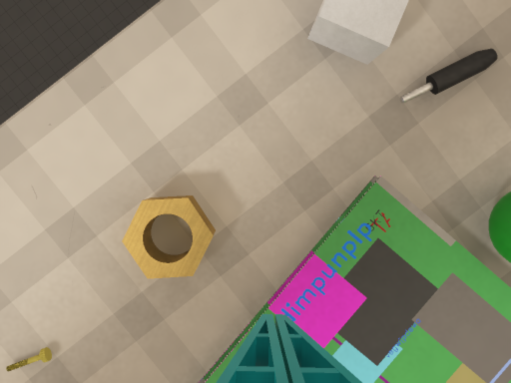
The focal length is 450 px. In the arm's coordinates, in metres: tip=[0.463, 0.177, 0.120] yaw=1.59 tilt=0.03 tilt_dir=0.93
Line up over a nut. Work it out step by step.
Nut: at (147, 247)
Going straight down, the gripper lands at: (260, 268)
Gap right in the image ≈ -0.057 m
Gap up in the image ≈ 0.013 m
Image right, in the arm's axes = (cos(yaw), sin(yaw)) = (cos(1.59), sin(1.59)) = (-0.019, 1.000)
Image up, in the arm's axes = (-sin(yaw), cos(yaw)) = (-1.000, -0.019)
Move = gap right * image right + gap up * image up = -0.057 * (-0.019, 1.000) + 0.013 * (-1.000, -0.019) = (-0.012, -0.057) m
Target = tip + move = (0.463, 0.177) + (-0.012, -0.057) = (0.451, 0.120) m
Distance to move = sqrt((-0.012)^2 + (-0.057)^2) = 0.058 m
Lined up before the move (within 0.02 m)? 0.058 >= 0.02, so no
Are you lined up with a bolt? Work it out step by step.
Bolt: at (42, 356)
Going straight down, the gripper lands at: (260, 268)
Gap right in the image ≈ -0.112 m
Gap up in the image ≈ -0.047 m
Image right, in the arm's axes = (cos(yaw), sin(yaw)) = (cos(1.59), sin(1.59)) = (-0.019, 1.000)
Image up, in the arm's axes = (-sin(yaw), cos(yaw)) = (-1.000, -0.019)
Move = gap right * image right + gap up * image up = -0.112 * (-0.019, 1.000) + (-0.047) * (-1.000, -0.019) = (0.049, -0.111) m
Target = tip + move = (0.463, 0.177) + (0.049, -0.111) = (0.512, 0.066) m
Distance to move = sqrt(0.049^2 + (-0.111)^2) = 0.121 m
Lined up (within 0.02 m)? 0.121 >= 0.02, so no
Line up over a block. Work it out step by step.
Block: at (357, 26)
Going straight down, the gripper lands at: (260, 268)
Gap right in the image ≈ 0.039 m
Gap up in the image ≈ 0.118 m
Image right, in the arm's axes = (cos(yaw), sin(yaw)) = (cos(1.59), sin(1.59)) = (-0.019, 1.000)
Image up, in the arm's axes = (-sin(yaw), cos(yaw)) = (-1.000, -0.019)
Move = gap right * image right + gap up * image up = 0.039 * (-0.019, 1.000) + 0.118 * (-1.000, -0.019) = (-0.119, 0.037) m
Target = tip + move = (0.463, 0.177) + (-0.119, 0.037) = (0.344, 0.214) m
Distance to move = sqrt((-0.119)^2 + 0.037^2) = 0.125 m
Lined up before the move (within 0.02 m)? 0.125 >= 0.02, so no
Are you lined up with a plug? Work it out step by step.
Plug: at (454, 74)
Going straight down, the gripper lands at: (260, 268)
Gap right in the image ≈ 0.096 m
Gap up in the image ≈ 0.104 m
Image right, in the arm's axes = (cos(yaw), sin(yaw)) = (cos(1.59), sin(1.59)) = (-0.019, 1.000)
Image up, in the arm's axes = (-sin(yaw), cos(yaw)) = (-1.000, -0.019)
Move = gap right * image right + gap up * image up = 0.096 * (-0.019, 1.000) + 0.104 * (-1.000, -0.019) = (-0.106, 0.094) m
Target = tip + move = (0.463, 0.177) + (-0.106, 0.094) = (0.357, 0.271) m
Distance to move = sqrt((-0.106)^2 + 0.094^2) = 0.142 m
Lined up (within 0.02 m)? 0.142 >= 0.02, so no
